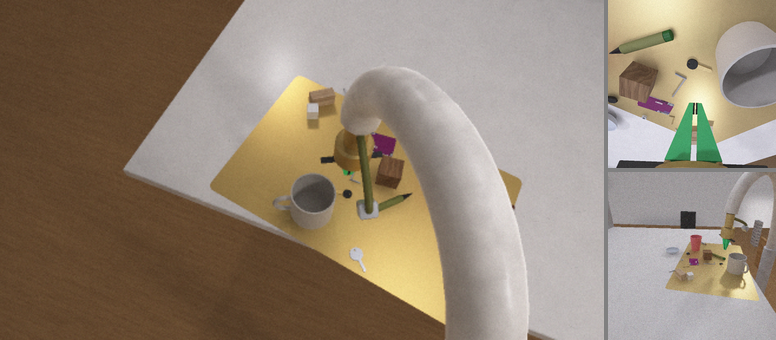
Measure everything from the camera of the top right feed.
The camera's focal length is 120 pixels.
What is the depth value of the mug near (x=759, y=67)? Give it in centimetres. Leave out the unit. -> 20.3
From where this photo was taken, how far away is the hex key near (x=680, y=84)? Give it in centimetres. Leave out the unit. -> 24.9
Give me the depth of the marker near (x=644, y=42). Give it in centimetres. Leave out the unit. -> 18.4
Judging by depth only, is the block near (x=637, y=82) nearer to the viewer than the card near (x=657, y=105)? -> Yes.
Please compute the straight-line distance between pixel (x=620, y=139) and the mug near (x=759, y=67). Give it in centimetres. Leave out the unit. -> 53.4
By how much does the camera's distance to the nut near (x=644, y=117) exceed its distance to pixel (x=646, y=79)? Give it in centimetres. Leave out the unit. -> 13.0
